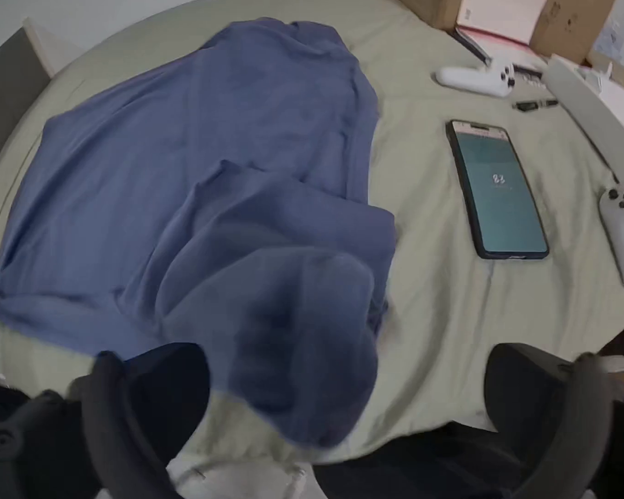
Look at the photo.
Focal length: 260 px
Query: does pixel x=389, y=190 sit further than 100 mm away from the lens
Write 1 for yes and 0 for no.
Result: 1
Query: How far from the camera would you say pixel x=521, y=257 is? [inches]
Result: 6.7 in
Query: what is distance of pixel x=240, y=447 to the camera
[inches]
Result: 5.7 in
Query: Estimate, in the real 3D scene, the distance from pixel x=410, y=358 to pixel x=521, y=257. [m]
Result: 0.128 m
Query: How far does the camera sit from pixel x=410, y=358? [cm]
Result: 15.6 cm
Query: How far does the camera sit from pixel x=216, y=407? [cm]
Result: 15.6 cm
